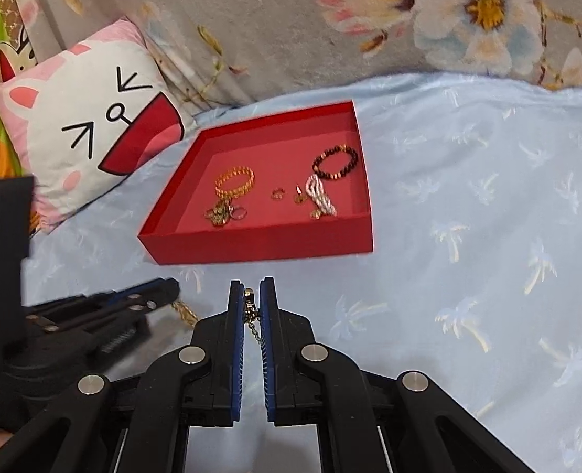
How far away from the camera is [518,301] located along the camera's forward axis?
21.7 cm

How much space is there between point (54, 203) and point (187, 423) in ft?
1.915

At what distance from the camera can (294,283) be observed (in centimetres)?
29.6

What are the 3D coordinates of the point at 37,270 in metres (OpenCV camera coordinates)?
(-0.403, 0.064, 0.405)

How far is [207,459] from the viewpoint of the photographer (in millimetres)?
189

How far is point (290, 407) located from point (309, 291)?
21.8 cm

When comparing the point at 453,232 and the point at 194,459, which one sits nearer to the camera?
the point at 194,459

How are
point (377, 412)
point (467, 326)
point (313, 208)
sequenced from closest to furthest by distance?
point (377, 412) → point (467, 326) → point (313, 208)

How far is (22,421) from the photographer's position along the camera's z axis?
8.8 cm

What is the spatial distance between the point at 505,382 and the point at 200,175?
456 mm

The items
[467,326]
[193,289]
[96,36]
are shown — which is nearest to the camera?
[467,326]

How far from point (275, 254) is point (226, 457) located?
0.623 ft

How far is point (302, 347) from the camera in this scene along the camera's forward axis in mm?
85

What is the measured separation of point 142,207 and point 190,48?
1.091 ft

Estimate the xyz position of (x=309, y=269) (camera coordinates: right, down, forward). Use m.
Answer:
(0.017, 0.031, 0.304)

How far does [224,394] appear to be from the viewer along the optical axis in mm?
71

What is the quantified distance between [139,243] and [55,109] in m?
0.327

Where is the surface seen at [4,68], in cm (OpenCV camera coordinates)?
(-61.7, -36.0, 42.8)

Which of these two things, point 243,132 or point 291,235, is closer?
point 291,235

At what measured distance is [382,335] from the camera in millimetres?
238

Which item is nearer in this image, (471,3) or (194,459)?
(194,459)

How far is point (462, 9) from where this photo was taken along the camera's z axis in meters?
0.340

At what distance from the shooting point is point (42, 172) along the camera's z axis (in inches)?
17.70
